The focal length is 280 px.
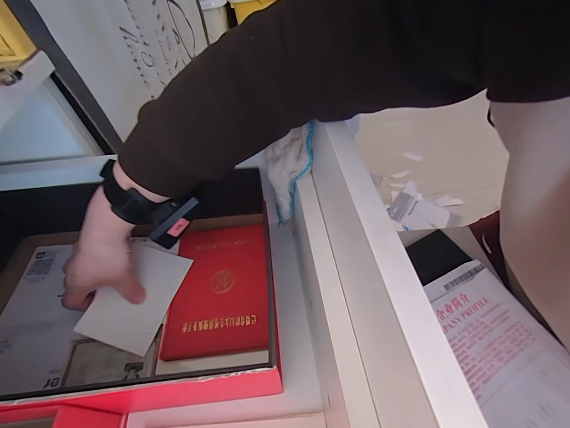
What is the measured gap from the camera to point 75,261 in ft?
0.968

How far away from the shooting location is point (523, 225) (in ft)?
0.705

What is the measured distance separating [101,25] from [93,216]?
1.106 ft

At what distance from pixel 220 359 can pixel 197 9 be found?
117.7 cm

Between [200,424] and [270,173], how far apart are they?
275 mm

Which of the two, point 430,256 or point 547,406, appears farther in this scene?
point 430,256

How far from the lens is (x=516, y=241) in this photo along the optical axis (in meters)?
0.236

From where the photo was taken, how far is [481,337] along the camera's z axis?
0.887 feet

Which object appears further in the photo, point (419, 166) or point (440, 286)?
point (419, 166)

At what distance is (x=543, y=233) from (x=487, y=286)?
120 mm

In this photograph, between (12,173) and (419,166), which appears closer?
(12,173)

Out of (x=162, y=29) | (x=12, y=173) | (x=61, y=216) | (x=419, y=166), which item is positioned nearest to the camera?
(x=12, y=173)

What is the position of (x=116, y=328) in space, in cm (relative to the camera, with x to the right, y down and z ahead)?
(-19.7, 13.4, 32.9)

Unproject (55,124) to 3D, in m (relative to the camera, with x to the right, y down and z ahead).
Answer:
(-0.259, -0.101, 0.316)

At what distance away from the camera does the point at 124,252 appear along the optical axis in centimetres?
30.4

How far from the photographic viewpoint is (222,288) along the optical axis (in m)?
0.360

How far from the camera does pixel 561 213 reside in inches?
7.23

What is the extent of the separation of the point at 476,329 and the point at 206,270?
31.2 cm

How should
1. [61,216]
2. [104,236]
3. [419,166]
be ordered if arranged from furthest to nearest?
[419,166] > [61,216] > [104,236]

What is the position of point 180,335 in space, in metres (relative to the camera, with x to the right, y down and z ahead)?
(-0.121, 0.141, 0.324)

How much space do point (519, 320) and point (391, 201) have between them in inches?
27.07

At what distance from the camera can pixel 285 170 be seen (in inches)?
11.93

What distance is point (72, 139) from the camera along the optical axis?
1.100 feet
